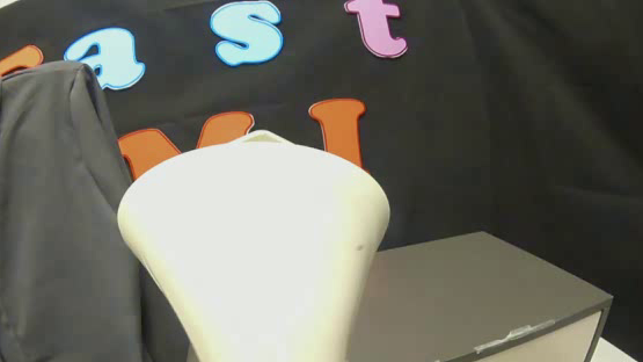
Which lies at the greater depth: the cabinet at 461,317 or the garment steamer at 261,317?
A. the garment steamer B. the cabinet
B
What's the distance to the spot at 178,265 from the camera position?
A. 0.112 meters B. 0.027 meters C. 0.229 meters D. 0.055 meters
A
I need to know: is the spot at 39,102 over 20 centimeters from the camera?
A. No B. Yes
B
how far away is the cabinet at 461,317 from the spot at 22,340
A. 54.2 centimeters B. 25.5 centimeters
A
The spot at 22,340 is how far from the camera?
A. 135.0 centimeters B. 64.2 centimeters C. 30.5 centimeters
C
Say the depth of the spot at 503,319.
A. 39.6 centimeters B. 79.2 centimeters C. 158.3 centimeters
A
